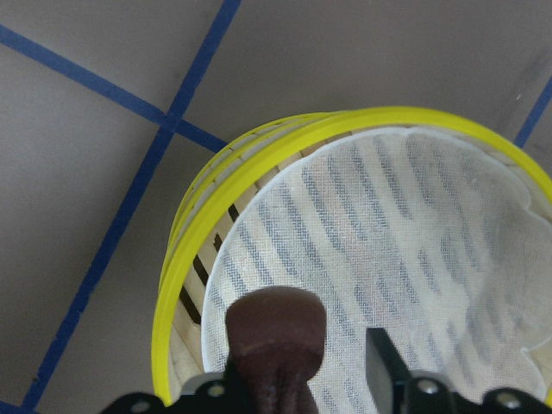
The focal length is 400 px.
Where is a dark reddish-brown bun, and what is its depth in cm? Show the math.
Pixel: (276, 323)
Edge pixels: (228, 350), (323, 350)
Apparent size = 323 - 228 = 95 px
True size ≈ 2.9 cm
Depth = focal length × true size / apparent size = 400 × 2.9 / 95 = 12.2 cm
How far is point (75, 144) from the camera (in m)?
0.262
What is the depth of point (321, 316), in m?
0.127
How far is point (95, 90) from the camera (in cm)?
25.8
